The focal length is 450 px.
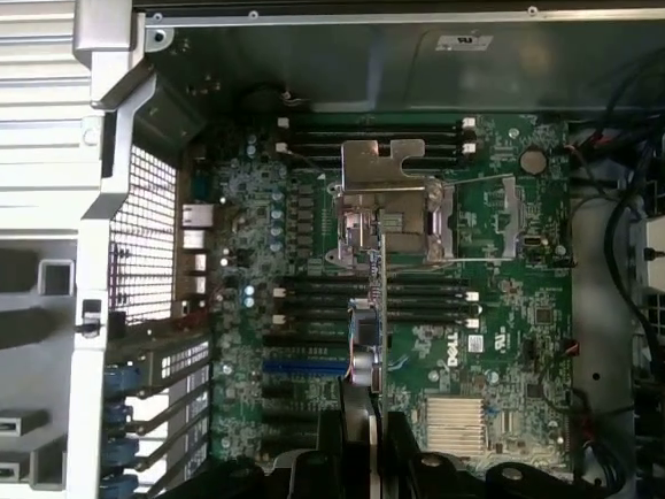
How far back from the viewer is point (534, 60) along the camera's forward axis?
0.28 meters

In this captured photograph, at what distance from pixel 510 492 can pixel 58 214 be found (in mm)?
436

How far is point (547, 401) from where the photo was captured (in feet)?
1.15

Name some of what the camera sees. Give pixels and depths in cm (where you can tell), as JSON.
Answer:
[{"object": "CPU socket", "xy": [381, 207]}, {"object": "gpu", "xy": [369, 351], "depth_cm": 14.0}]

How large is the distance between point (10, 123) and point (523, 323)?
487mm

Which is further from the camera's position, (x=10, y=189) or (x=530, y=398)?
(x=10, y=189)

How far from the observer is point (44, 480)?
1.148 ft

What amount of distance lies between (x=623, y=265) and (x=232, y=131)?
12.98 inches

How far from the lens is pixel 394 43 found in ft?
0.86

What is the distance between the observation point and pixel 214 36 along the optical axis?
244mm

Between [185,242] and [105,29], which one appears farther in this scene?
[185,242]

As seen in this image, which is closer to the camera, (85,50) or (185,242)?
(85,50)

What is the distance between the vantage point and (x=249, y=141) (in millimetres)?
372

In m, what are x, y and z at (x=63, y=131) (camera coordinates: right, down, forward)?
(-0.248, -0.109, 0.412)

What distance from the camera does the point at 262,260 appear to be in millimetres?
369

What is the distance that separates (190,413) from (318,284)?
135 mm

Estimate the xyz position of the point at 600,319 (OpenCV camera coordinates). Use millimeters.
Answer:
(211, 55, 355)

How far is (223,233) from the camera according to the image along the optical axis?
0.37m
